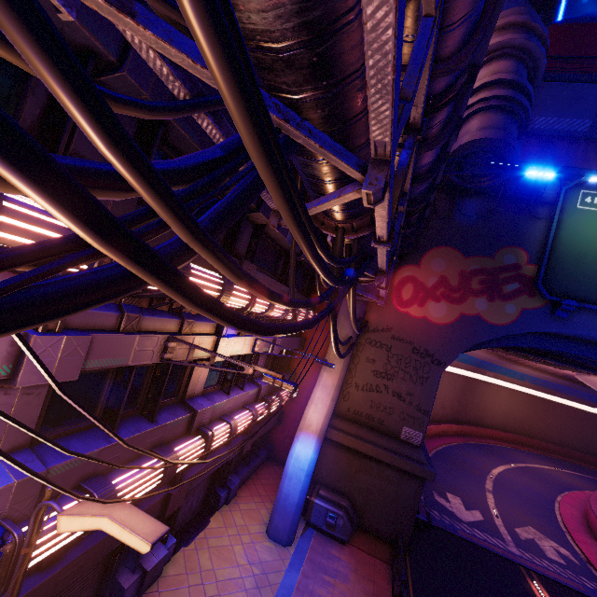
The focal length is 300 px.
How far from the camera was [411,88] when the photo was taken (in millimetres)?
3064

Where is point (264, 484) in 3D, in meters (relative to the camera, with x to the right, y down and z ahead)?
(-1.78, 9.74, 15.62)

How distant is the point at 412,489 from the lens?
1402 centimetres

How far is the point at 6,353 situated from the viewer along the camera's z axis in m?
3.99

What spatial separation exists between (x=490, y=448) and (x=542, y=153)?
36.0 m

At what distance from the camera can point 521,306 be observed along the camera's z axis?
46.5 feet

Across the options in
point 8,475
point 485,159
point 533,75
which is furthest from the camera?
point 533,75

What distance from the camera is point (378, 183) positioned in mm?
2932

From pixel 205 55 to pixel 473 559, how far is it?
21714mm

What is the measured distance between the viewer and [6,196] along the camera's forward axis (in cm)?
319

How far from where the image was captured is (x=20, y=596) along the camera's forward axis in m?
5.15

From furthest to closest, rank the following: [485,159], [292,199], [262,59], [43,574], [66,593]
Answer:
[485,159], [66,593], [43,574], [262,59], [292,199]

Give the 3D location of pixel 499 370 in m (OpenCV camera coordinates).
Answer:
(28.16, 10.13, 41.81)

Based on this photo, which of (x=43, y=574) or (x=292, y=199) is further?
(x=43, y=574)

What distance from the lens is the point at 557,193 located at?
14.0 metres

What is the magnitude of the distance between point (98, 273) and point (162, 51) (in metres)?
1.72

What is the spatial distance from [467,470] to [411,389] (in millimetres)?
19375

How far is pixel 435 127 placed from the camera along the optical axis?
6.27 metres

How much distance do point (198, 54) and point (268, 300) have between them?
78.0 inches

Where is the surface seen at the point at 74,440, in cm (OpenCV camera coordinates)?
(-432, 274, 575)

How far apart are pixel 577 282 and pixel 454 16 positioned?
553 inches

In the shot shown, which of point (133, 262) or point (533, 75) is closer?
point (133, 262)

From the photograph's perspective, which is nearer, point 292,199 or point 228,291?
point 292,199
